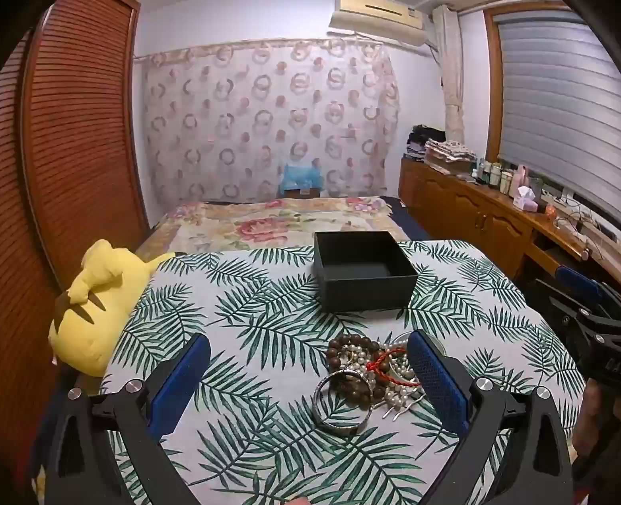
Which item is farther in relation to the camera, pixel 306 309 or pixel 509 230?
pixel 509 230

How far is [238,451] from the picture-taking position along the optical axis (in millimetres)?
161

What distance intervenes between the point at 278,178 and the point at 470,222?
1.61 meters

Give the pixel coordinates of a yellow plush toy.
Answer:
(99, 304)

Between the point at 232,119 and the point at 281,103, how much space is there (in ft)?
1.42

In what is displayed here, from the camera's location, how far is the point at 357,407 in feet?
0.68

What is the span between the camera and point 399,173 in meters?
2.24

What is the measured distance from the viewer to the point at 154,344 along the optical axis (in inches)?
10.16

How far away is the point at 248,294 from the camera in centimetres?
35.2

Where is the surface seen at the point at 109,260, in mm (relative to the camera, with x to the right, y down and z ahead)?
(-527, 13, 484)

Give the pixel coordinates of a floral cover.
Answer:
[278, 225]

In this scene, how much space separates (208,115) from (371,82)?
1446 mm

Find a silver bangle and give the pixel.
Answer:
(341, 404)

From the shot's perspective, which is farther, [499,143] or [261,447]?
[499,143]

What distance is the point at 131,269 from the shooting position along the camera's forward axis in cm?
55.6

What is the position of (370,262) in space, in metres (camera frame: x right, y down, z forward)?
(0.105, 0.017, 0.422)

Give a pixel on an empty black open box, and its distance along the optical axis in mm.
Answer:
[363, 271], 404 mm

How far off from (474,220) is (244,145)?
1876 mm

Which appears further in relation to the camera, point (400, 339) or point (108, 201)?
point (108, 201)

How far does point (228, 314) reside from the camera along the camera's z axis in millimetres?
315

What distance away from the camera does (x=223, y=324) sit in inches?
11.81

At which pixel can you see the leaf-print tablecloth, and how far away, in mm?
(246, 312), 320 mm
